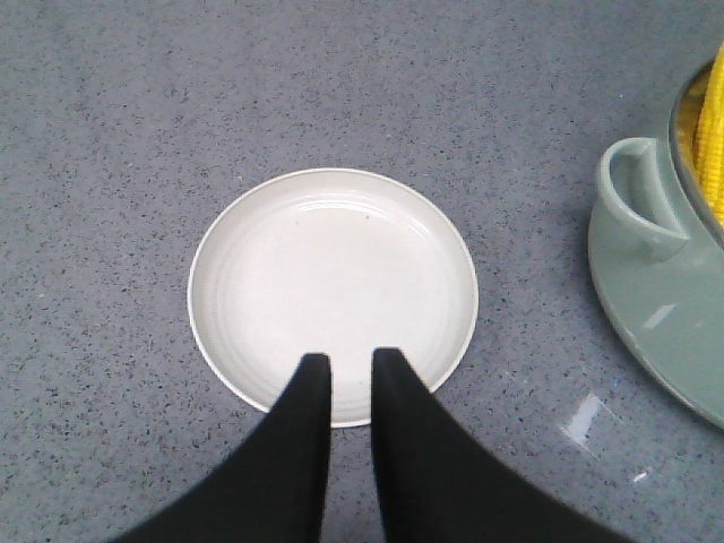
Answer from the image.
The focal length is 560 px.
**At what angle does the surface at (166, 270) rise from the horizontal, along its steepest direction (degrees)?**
0 deg

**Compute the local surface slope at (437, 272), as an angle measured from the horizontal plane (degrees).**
24 deg

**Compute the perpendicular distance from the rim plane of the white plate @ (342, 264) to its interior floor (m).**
0.020 meters

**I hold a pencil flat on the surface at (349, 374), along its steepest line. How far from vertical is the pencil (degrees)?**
85 deg

